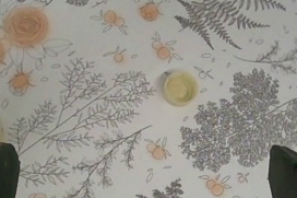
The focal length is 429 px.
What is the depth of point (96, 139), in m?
0.366
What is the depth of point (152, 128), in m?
0.378
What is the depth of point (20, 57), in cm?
37.8
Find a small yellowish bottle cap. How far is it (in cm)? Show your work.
Location: (178, 87)
Opposite edges: (166, 99), (191, 75)
Apparent size = √((191 - 166)² + (99 - 75)²) = 35 px
Real size ≈ 3.2 cm
Depth = focal length · real size / apparent size = 429 · 3.2 / 35 = 39.2 cm
